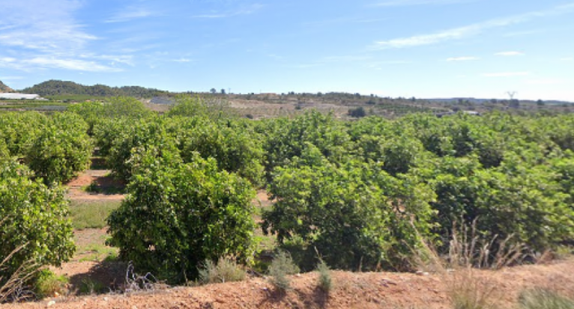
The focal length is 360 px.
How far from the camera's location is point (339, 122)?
26.0m

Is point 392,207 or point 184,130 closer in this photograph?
point 392,207

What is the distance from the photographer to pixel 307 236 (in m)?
8.91

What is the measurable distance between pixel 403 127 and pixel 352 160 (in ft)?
32.3

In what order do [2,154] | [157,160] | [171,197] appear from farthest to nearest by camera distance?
[2,154]
[157,160]
[171,197]

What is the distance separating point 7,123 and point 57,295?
22056 millimetres

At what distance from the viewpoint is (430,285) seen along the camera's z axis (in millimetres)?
7068

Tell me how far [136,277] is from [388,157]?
973 centimetres

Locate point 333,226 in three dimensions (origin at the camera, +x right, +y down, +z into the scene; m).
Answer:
(1.00, 1.63, 8.63)

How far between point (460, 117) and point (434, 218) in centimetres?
1851

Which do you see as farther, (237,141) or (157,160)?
(237,141)

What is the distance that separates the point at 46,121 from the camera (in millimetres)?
28384

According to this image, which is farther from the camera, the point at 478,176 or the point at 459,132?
the point at 459,132

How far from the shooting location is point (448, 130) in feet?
60.3

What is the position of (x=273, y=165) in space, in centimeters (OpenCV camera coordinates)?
(-82, 51, 1846)

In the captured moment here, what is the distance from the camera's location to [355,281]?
6.94 metres

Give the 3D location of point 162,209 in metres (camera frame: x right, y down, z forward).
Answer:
(-2.66, 1.15, 7.58)

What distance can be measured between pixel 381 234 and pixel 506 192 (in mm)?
3272

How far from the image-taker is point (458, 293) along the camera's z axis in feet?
16.2

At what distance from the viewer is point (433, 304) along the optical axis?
6.15m

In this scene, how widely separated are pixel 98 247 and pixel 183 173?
523 cm

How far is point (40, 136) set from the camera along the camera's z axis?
1751cm

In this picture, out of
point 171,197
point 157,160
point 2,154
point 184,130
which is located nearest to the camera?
point 171,197
